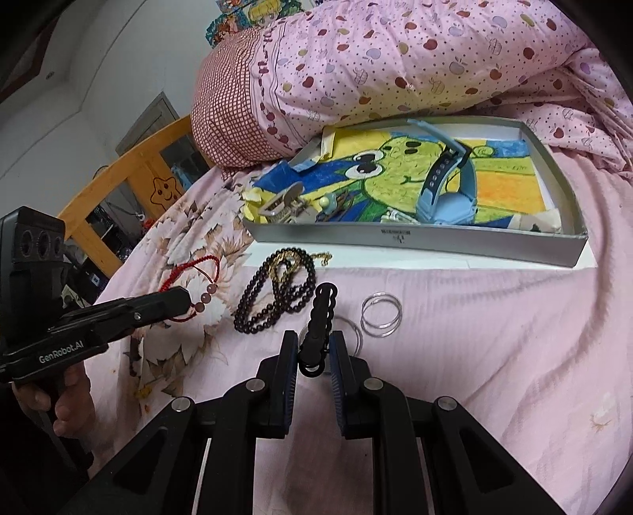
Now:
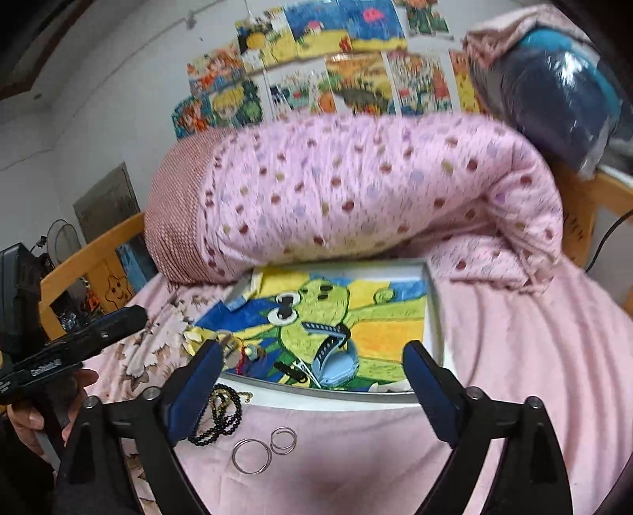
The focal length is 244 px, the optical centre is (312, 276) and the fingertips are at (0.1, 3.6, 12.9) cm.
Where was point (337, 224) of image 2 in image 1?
[421, 63]
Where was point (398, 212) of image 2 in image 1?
[487, 54]
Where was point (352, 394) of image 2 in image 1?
[484, 234]
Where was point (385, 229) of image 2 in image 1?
[476, 71]
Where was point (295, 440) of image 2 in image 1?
[400, 312]
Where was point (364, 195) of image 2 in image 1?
[448, 35]
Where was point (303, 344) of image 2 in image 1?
[396, 192]
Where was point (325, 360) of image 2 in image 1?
[438, 193]
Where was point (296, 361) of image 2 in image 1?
[388, 212]
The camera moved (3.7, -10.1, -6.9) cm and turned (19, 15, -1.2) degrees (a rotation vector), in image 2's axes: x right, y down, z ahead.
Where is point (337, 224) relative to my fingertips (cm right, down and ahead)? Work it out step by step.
In image 1: (421, 63)
Lens distortion: too large to triangulate
Depth ≈ 36.0 cm
Right of the camera = (x − centre x) × depth / focal length = (337 − 312) × 36.0 / 244 = 3.7 cm
Down from the camera = (y − centre y) × depth / focal length = (224 − 276) × 36.0 / 244 = -7.7 cm
Offset = (right, down, depth) − fingertips = (3.7, -7.7, 36.0) − (0.1, 3.6, 12.9) = (3.6, -11.3, 23.1) cm
Between the fingers? no
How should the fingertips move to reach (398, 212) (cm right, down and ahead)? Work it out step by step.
In image 1: (487, 54)
Lens distortion: too large to triangulate
Depth ≈ 32.4 cm
Right of the camera ≈ 12.3 cm
Down from the camera ≈ -9.1 cm
Offset = (right, down, depth) − fingertips = (12.3, -9.1, 32.4) − (0.1, 3.6, 12.9) = (12.2, -12.7, 19.5) cm
Between the fingers? no
